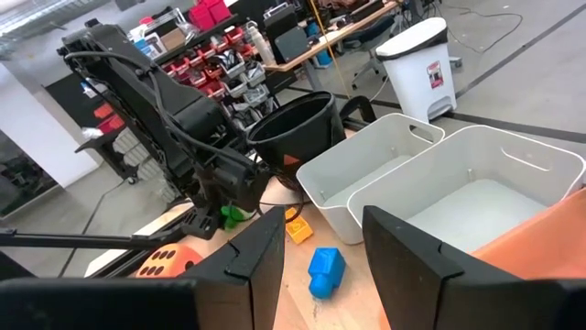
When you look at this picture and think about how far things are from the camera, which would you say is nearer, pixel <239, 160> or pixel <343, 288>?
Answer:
pixel <343, 288>
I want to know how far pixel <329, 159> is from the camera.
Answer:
19.2in
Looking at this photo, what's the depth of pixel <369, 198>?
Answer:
14.4in
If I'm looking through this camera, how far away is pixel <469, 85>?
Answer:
90.0in
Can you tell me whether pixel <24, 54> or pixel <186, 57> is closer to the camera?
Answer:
pixel <186, 57>
